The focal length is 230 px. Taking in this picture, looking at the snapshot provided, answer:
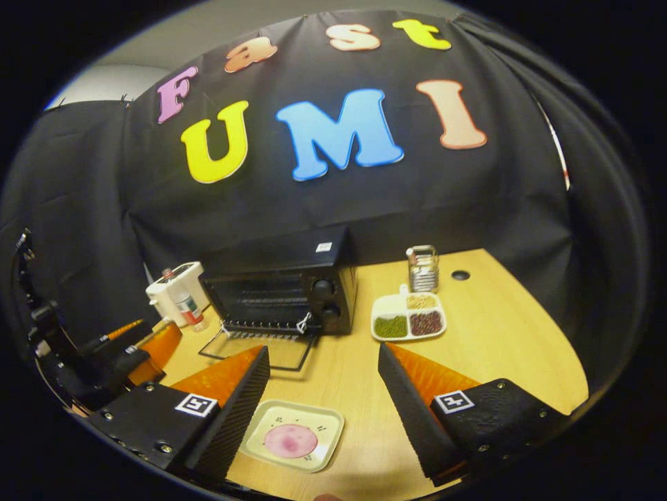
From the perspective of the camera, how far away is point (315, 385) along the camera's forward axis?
0.319m

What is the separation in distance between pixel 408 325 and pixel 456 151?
22.88 inches

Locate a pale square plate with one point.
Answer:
(265, 426)

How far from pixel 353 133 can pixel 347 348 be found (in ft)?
2.101

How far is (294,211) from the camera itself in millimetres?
704

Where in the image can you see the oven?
[286, 289]

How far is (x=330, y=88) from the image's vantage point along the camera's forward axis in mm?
526

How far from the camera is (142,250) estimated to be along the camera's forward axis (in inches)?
29.84

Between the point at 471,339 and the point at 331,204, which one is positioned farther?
the point at 331,204

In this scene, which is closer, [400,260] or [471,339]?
[471,339]

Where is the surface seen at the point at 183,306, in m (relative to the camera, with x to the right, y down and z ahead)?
(-0.423, 0.178, 0.503)

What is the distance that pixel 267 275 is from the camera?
40.7 centimetres

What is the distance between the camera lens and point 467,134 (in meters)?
0.514

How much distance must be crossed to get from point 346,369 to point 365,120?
0.721 meters

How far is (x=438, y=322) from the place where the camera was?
1.296 feet

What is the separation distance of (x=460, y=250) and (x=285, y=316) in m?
0.600

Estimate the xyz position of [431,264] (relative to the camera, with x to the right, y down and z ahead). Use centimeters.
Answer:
(24.8, 4.0, 52.3)

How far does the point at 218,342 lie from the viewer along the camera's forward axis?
18.35 inches

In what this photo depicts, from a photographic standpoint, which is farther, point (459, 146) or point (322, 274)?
point (459, 146)
